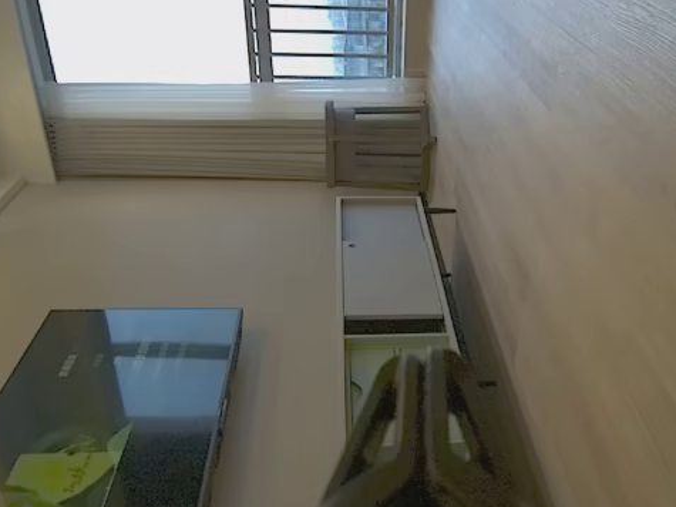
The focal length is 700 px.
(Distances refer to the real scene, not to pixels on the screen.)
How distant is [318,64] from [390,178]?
94.4cm

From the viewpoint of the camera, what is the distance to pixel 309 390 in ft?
7.96

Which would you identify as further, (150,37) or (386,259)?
(150,37)

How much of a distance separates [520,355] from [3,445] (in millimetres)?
1547

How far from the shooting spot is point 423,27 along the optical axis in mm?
3830

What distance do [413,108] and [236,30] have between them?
1.31 meters

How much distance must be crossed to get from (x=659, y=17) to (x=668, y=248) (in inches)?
14.05

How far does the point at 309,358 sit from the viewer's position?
8.502 feet

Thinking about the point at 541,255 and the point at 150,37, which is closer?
the point at 541,255

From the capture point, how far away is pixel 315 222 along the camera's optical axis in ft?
11.70

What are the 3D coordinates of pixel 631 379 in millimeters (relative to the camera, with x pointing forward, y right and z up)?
(1190, 514, -223)

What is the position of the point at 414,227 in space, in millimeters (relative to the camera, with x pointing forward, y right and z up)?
(2667, 296, 97)

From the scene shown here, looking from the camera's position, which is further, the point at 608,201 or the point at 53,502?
the point at 53,502

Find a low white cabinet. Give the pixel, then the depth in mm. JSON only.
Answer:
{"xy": [384, 265], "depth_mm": 2404}

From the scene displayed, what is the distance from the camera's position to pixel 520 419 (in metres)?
1.97

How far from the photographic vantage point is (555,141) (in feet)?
5.24

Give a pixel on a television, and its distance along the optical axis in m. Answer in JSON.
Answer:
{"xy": [78, 445], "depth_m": 2.178}

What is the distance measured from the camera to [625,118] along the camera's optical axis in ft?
3.85

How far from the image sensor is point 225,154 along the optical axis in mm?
4056
